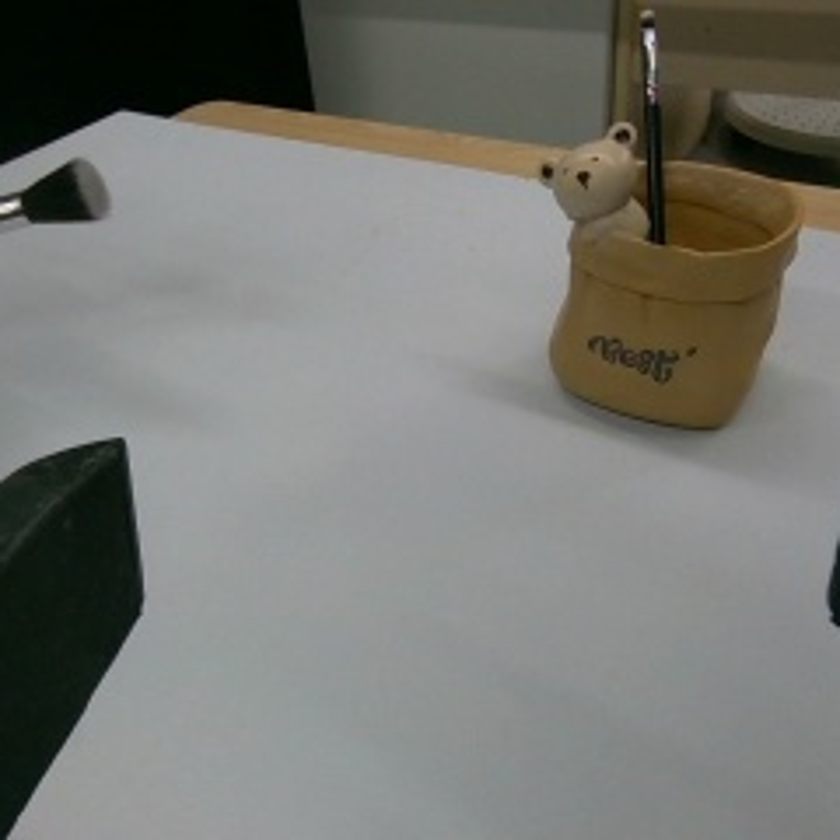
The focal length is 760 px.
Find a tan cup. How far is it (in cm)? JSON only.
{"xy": [666, 320], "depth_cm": 25.9}
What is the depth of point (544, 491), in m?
0.27
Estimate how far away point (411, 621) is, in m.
0.24
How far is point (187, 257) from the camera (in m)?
0.44
